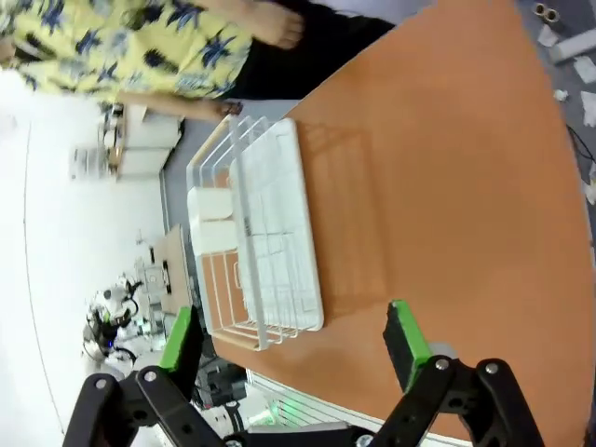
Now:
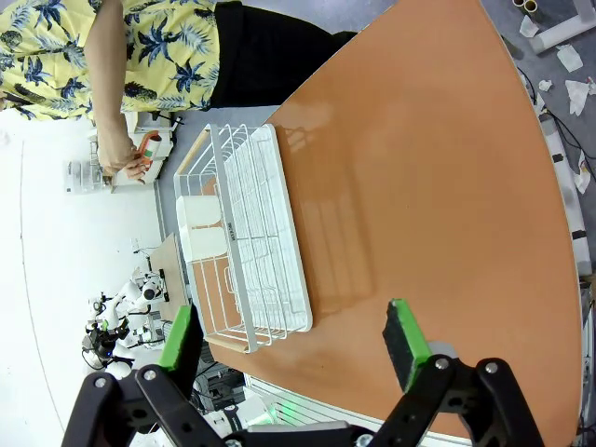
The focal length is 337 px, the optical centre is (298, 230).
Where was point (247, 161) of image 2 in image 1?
[264, 155]
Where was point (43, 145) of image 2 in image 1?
[50, 131]
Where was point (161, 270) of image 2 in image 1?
[164, 261]
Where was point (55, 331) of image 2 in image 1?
[54, 318]
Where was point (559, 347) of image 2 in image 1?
[575, 356]
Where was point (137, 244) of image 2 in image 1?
[140, 234]
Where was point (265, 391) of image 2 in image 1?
[268, 388]
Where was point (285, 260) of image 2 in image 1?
[298, 257]
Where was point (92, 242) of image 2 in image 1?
[95, 230]
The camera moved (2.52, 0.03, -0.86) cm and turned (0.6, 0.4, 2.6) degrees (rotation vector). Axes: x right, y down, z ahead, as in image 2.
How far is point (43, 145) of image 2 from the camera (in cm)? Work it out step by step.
In image 1: (50, 131)
Lens distortion: too large to triangulate
Estimated depth ≈ 325.7 cm
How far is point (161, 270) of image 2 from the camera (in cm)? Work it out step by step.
In image 1: (164, 261)
Lens distortion: too large to triangulate
Estimated depth ≈ 209.1 cm
